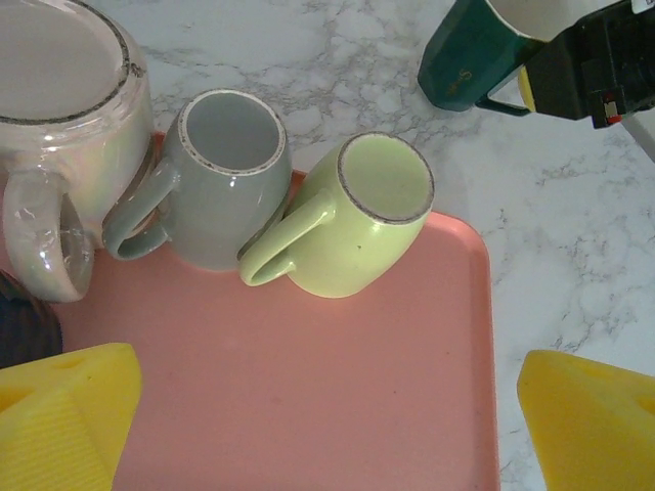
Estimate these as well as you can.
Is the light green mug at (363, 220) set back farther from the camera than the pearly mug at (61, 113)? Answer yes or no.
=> Yes
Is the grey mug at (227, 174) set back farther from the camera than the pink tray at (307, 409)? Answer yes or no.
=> No
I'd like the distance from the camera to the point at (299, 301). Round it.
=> Roughly 28 cm
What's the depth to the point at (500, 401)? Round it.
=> Roughly 30 cm
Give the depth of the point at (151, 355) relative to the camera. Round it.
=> Roughly 24 cm
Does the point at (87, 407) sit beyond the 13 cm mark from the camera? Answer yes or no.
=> No
